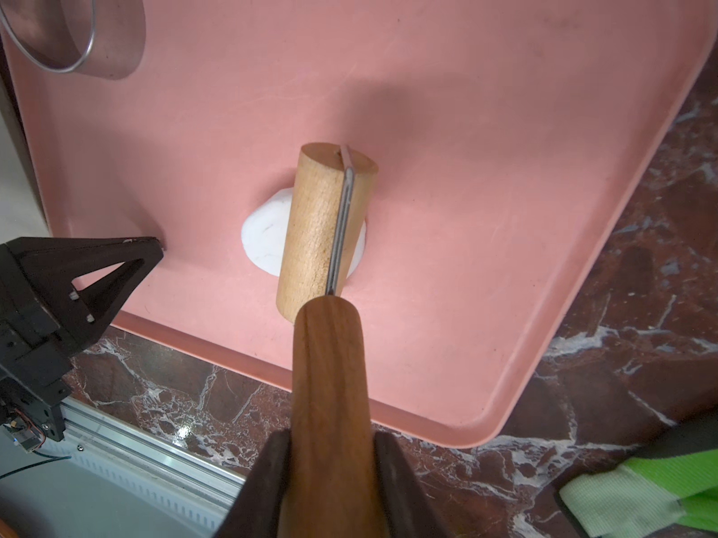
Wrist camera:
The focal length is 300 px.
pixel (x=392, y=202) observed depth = 7.3 inches.
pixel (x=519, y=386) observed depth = 8.0 inches.
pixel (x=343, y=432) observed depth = 3.0 inches.
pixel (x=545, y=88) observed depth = 6.1 inches.
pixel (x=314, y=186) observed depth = 5.6 inches.
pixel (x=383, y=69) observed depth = 6.4 inches.
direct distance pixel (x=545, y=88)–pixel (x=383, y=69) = 3.1 inches.
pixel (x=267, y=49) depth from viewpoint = 6.6 inches.
